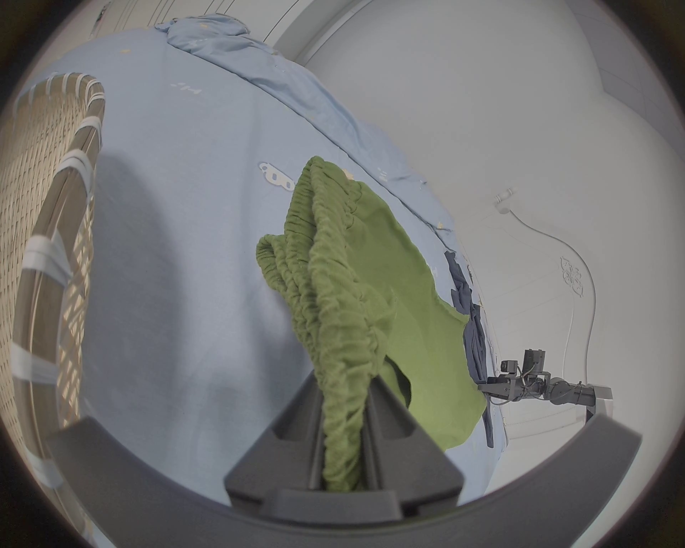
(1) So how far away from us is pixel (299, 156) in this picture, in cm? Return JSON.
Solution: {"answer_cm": 25.1}
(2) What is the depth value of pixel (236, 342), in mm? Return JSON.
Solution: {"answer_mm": 105}
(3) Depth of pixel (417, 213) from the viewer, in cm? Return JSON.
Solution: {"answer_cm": 59.3}
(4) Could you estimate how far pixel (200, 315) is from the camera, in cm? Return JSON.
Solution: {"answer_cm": 9.5}
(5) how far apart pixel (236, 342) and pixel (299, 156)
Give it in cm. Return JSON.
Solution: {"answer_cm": 26.9}
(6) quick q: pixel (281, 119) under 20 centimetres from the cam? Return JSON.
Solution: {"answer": false}
